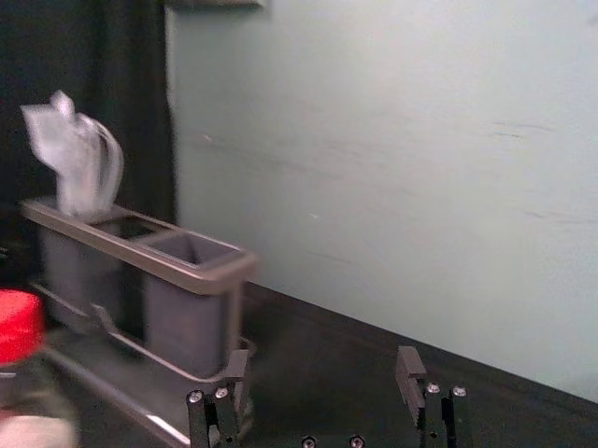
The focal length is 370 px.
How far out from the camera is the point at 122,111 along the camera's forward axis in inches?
36.06

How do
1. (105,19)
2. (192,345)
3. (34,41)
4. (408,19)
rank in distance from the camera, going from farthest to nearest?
1. (105,19)
2. (34,41)
3. (408,19)
4. (192,345)

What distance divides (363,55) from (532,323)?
2.005 ft

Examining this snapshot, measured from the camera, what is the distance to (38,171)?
83.4cm

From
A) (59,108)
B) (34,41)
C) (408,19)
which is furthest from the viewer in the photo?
(34,41)

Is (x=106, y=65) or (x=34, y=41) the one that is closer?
(x=34, y=41)

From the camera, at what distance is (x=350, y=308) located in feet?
2.87

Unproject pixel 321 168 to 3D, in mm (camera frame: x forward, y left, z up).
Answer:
(825, -53, 126)

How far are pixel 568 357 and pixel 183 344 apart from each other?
0.73m

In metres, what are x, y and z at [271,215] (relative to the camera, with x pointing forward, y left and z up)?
(0.917, 0.067, 0.024)

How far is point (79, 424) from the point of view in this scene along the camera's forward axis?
1.025 ft

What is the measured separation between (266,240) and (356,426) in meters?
0.63

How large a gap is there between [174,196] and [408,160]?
2.120 feet

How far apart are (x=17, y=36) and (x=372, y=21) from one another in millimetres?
705

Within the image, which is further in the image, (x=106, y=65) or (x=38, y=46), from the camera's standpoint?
(x=106, y=65)

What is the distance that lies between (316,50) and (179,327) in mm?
678

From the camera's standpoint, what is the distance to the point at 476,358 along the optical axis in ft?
2.48

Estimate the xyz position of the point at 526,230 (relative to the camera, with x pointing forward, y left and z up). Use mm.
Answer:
(661, -413, -9)

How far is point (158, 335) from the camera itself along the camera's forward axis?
28.3 centimetres

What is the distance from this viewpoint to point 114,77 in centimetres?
88.1

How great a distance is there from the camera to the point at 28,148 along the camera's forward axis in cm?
80.5

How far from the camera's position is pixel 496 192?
2.199 feet

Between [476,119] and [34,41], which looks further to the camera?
[34,41]
